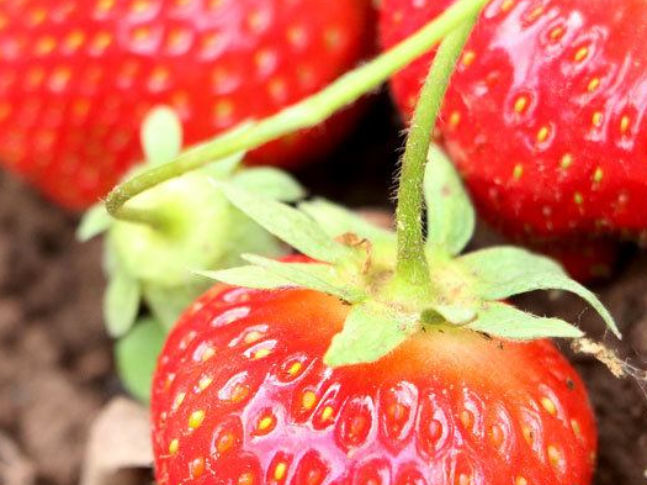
As far as I can tell, the small green strawberry located at x=174, y=244 is 0.200 m from the camera.
The range from the camera to the strawberry located at x=366, y=442 is 0.177 m.
The direct distance between the spot at pixel x=573, y=207 and the small green strawberry located at x=174, y=244 works out to 0.033 m.
Looking through the camera, the spot at pixel x=573, y=207 is about 0.194 m away.
